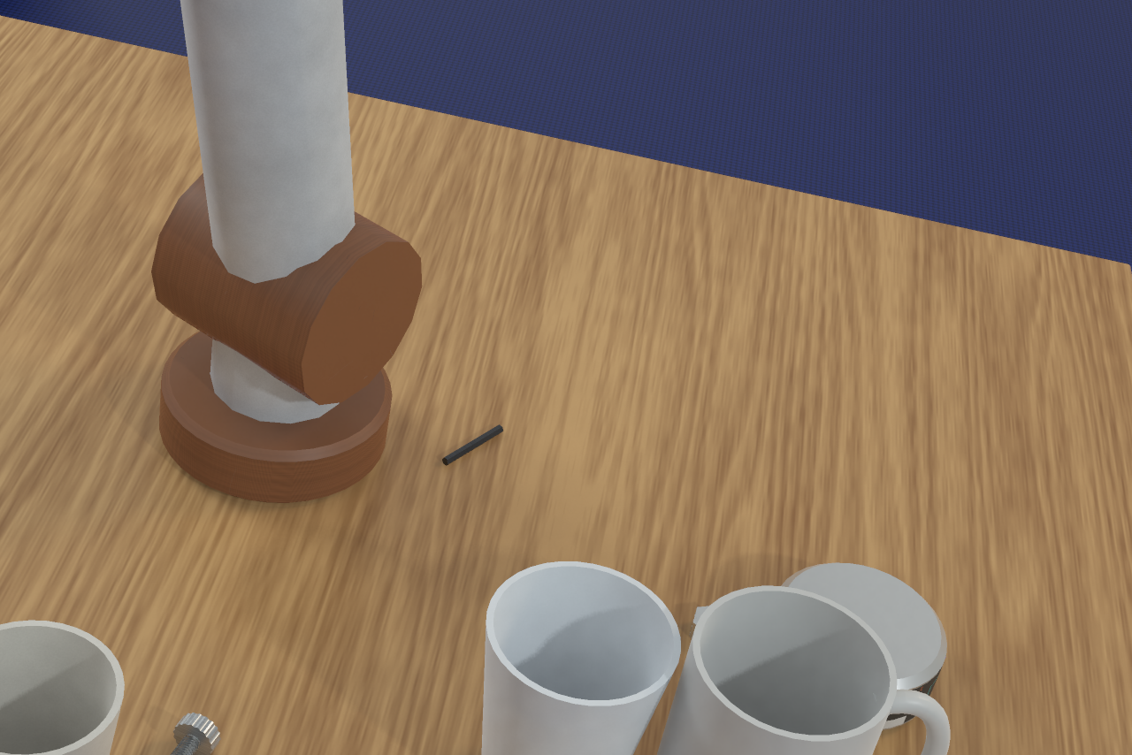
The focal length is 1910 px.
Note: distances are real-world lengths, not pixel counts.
**Question:** Find the distance between the point at column 511, row 446 and the point at column 321, row 189.
**Answer:** 218 mm.

**Question:** The point at column 16, row 656 is how far from the camera?
**Answer:** 763 mm.

**Question:** Of the point at column 36, row 684 and the point at column 511, row 446, which lies nearer to the camera?
**Answer:** The point at column 36, row 684.

**Question:** What is the Euclidean distance between the point at column 104, row 215 and the point at column 119, row 267?
**Answer:** 52 mm.

**Question:** For the point at column 104, row 215 and the point at column 562, row 643, which is farther from the camera?
**Answer:** The point at column 104, row 215.

**Question:** How much farther off is the point at column 119, row 267 than the point at column 321, row 189?
**Answer:** 226 mm.

**Question:** what is distance between the point at column 562, row 643 and the point at column 16, row 656
**Answer:** 228 mm.

